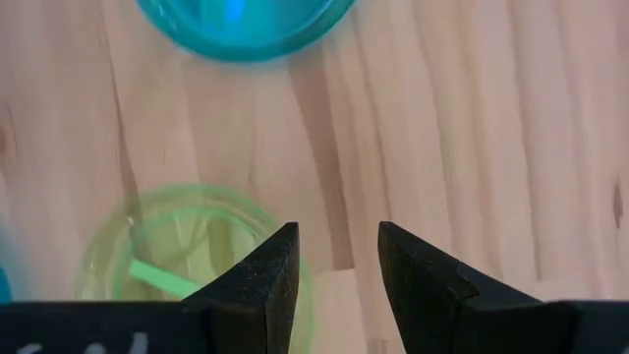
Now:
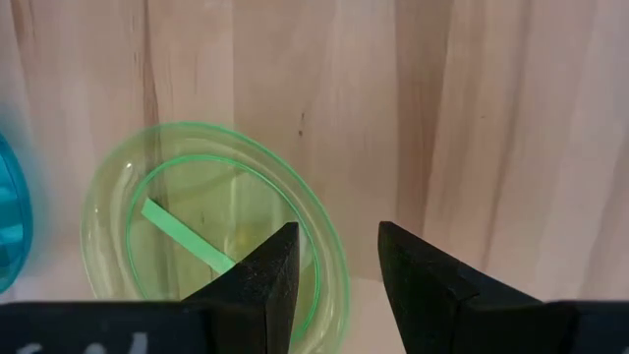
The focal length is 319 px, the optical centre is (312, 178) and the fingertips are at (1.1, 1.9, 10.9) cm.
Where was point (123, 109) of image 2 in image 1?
[104, 189]
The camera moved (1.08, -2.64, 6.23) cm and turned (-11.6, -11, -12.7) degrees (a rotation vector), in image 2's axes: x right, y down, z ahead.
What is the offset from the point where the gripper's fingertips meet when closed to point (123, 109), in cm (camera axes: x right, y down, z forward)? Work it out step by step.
In image 1: (104, 189)
Lens distortion: small
Without the rotation = (104, 189) rotated by (11.6, 11, 12.7) degrees = (187, 90)
Shift in x = 187 - 123 = 64 px
Pixels from centre = 187 - 312 = -125 px
Depth = (focal length × move right - pixels from centre × move ahead) / shift = (319 × 1.08 - (-125) × 6.23) / 64 = (344.52 - (-778.75)) / 64 = 1123.27 / 64 = 17.6 cm
Right of the camera = (x - centre x) × depth / focal length = (123 - 312) × 17.6 / 319 = -10.4 cm
Down from the camera = (y - centre y) × depth / focal length = (109 - 178) × 17.6 / 319 = -3.8 cm
From the fingertips = (right, down, depth) - fingertips = (-10.4, -3.8, 17.6) - (1.1, 1.9, 10.9) = (-11.5, -5.7, 6.7) cm
Is that point where the fingertips would close? no
